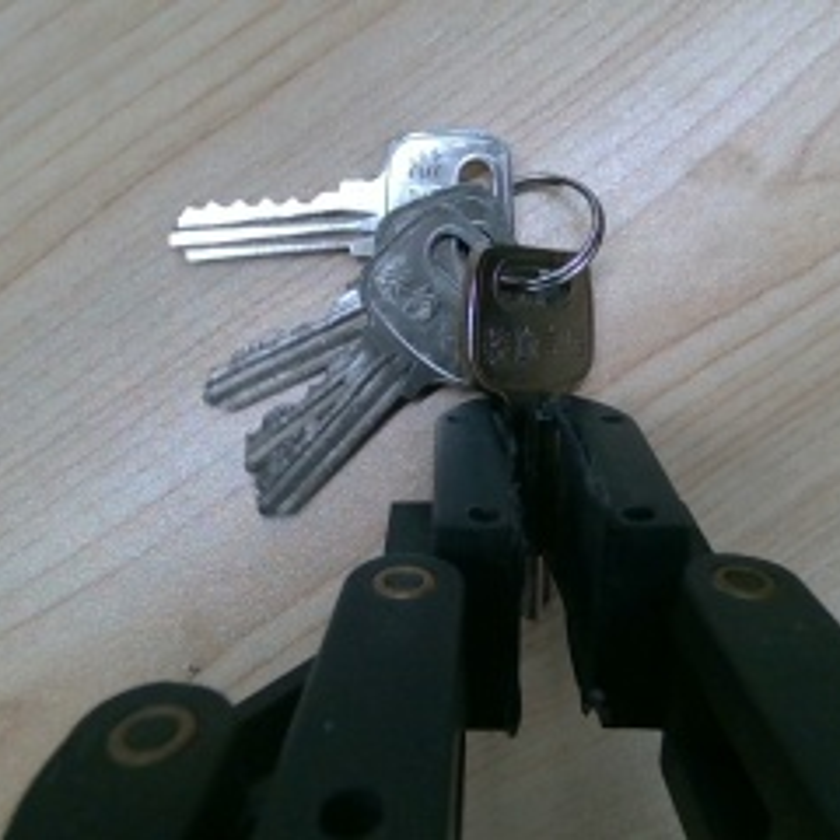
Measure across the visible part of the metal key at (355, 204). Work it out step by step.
True size ≈ 5.2 cm
Opposite edges: (184, 255), (510, 159)
Apparent size = √((510 - 184)² + (255 - 159)²) = 340 px
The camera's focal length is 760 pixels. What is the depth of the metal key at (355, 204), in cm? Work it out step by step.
Depth = focal length × true size / apparent size = 760 × 5.2 / 340 = 11.6 cm
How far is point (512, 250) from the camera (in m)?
0.091
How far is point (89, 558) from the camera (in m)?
0.115
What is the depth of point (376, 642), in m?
0.063
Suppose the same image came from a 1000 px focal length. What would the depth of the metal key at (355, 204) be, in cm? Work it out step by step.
Depth = focal length × true size / apparent size = 1000 × 5.2 / 340 = 15.3 cm
